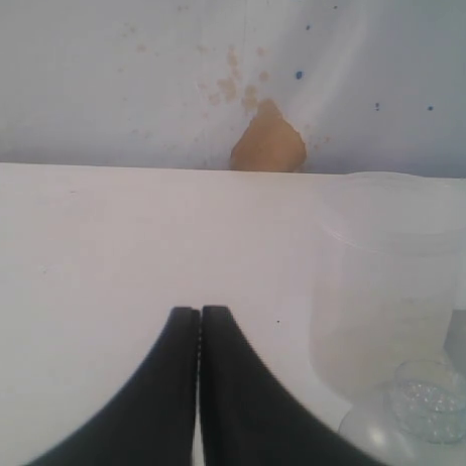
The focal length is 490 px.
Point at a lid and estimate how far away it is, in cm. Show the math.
Position in the image: (425, 411)
Edge pixels: (405, 362), (457, 440)
Span in the image = √((457 - 405)² + (440 - 362)²) = 94 px
Actual span ≈ 5.1 cm
Depth = focal length × actual span / span in the image = 490 × 5.1 / 94 = 26.6 cm
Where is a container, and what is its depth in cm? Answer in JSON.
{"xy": [389, 274], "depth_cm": 29.4}
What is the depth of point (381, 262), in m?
0.291
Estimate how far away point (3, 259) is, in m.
0.523
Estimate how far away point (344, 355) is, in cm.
34.2
